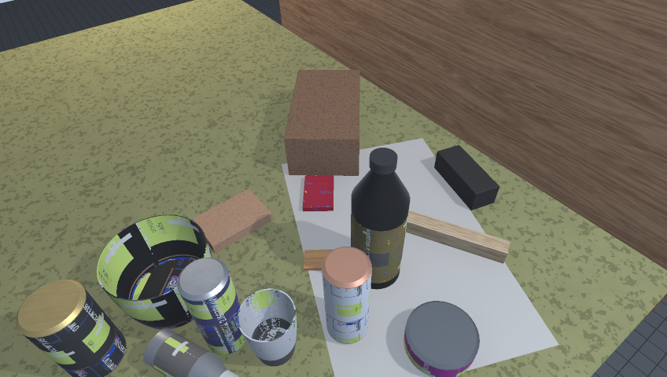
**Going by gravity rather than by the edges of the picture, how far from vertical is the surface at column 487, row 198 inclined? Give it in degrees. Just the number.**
0

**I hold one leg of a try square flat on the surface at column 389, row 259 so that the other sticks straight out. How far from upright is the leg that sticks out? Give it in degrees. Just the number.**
90

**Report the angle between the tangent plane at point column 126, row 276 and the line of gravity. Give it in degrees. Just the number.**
10

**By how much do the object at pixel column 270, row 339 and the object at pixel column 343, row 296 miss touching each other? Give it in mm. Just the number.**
34

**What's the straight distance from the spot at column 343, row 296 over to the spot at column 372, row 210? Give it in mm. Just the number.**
99

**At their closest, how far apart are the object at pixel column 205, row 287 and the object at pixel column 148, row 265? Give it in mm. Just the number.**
13

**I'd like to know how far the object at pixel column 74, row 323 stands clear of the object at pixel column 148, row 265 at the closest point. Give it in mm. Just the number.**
13

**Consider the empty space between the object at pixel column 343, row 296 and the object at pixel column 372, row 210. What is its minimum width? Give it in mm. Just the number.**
35

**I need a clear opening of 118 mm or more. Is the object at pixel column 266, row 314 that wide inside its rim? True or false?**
False

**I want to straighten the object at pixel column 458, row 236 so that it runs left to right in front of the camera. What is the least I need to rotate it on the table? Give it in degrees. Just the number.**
25

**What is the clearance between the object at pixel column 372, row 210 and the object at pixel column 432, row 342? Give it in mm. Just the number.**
56

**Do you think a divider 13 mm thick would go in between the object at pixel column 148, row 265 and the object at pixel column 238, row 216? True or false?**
True

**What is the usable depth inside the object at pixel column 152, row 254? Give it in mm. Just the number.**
84

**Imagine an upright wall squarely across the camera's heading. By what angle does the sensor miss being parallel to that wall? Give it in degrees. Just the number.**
45

